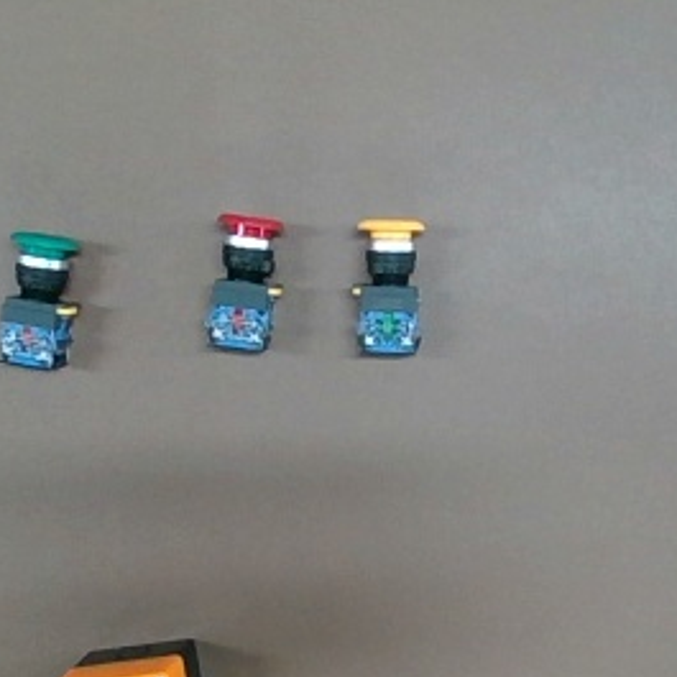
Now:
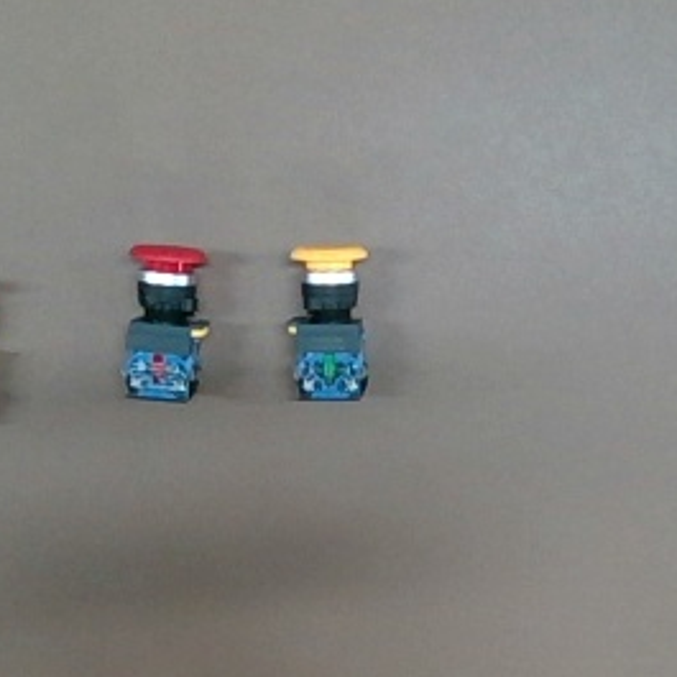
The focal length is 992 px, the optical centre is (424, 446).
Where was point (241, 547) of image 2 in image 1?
[300, 489]
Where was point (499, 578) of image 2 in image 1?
[530, 524]
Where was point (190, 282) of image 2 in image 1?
[269, 246]
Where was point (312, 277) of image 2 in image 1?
[376, 244]
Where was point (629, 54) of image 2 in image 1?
[657, 64]
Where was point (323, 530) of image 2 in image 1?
[373, 475]
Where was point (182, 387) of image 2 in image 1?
[258, 338]
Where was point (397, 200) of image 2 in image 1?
[451, 183]
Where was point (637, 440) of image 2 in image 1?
[656, 403]
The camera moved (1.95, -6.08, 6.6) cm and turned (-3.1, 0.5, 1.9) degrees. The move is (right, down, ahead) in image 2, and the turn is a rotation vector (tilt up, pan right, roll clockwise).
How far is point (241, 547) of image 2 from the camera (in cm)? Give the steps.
Same point in image 1: (300, 489)
Lens distortion: small
With the camera's turn undone = (300, 489) rotated by (3.1, -0.5, -1.9) degrees = (292, 440)
Parallax in y = 440 - 547 = -107 px
Pixels from centre = 440 - 446 = -6 px
Depth = (focal length × move down - pixels from centre × move ahead) / parallax = (992 × (-6.08) - (-6) × 6.6) / (-107) = (-6031.36 - (-39.6)) / (-107) = -5991.76 / (-107) = 56.0 cm
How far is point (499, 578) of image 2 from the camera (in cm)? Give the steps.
Same point in image 1: (530, 524)
Lens distortion: small
With the camera's turn undone = (530, 524) rotated by (3.1, -0.5, -1.9) degrees = (523, 467)
Parallax in y = 467 - 578 = -111 px
Pixels from centre = 467 - 446 = 21 px
Depth = (focal length × move down - pixels from centre × move ahead) / parallax = (992 × (-6.08) - 21 × 6.6) / (-111) = (-6031.36 - 138.6) / (-111) = -6169.96 / (-111) = 55.6 cm
